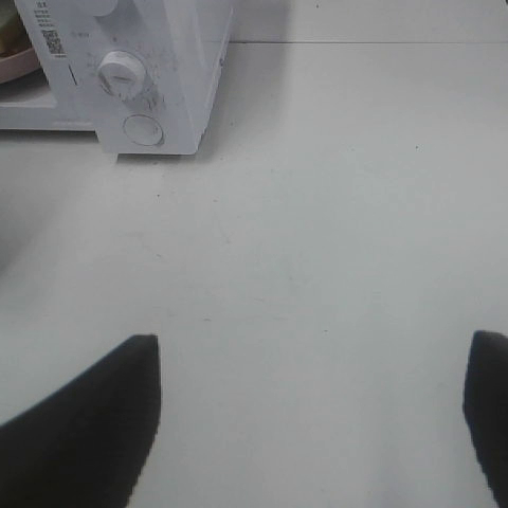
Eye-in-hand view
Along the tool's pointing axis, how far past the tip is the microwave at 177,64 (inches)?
14 in from the fingertips.

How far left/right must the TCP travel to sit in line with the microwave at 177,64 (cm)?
Approximately 11 cm left.

